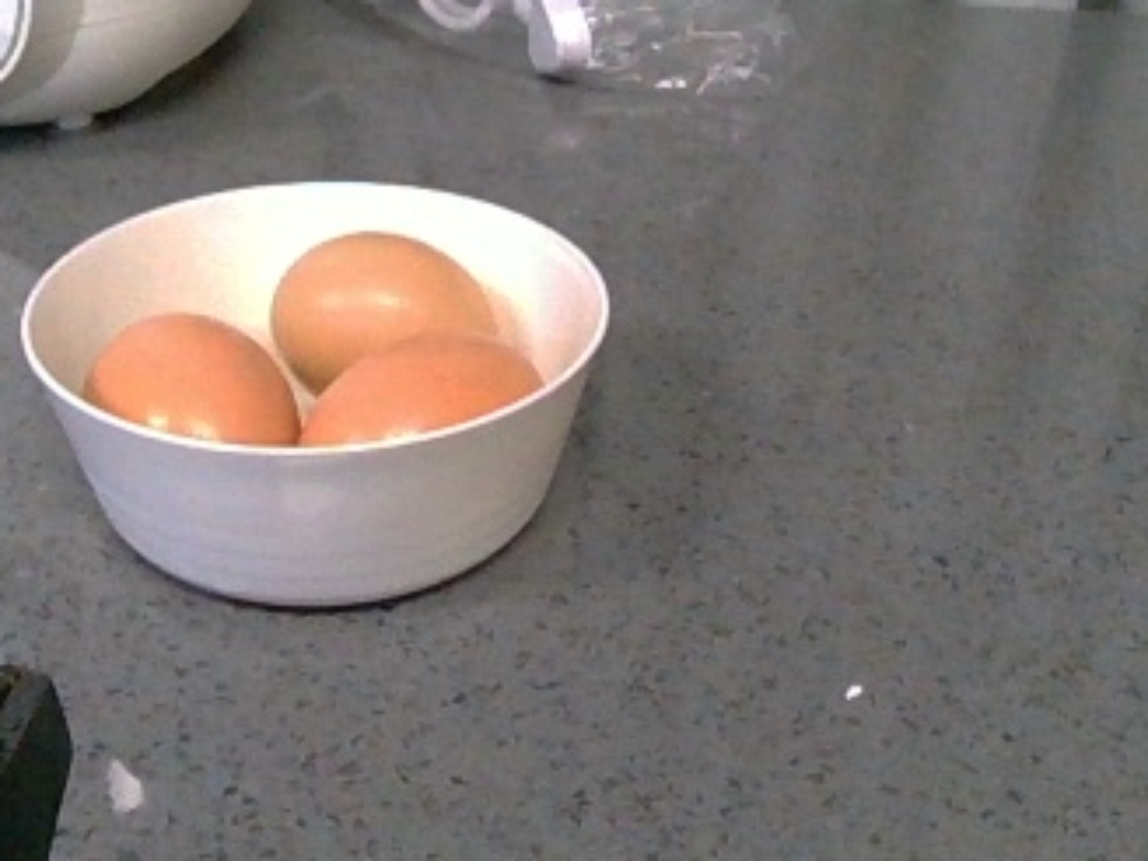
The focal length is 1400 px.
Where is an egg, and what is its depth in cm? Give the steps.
Pixel: (183, 372)
Opposite edges: (102, 353), (292, 400)
Span in the image = √((292 - 102)² + (400 - 353)²) = 196 px
Actual span ≈ 3.9 cm
Depth = focal length · actual span / span in the image = 1400 · 3.9 / 196 = 27.9 cm
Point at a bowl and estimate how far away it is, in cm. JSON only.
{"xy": [260, 523], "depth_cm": 25.0}
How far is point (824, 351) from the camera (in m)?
0.37
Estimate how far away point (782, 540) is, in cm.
29.7
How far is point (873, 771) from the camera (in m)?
0.24
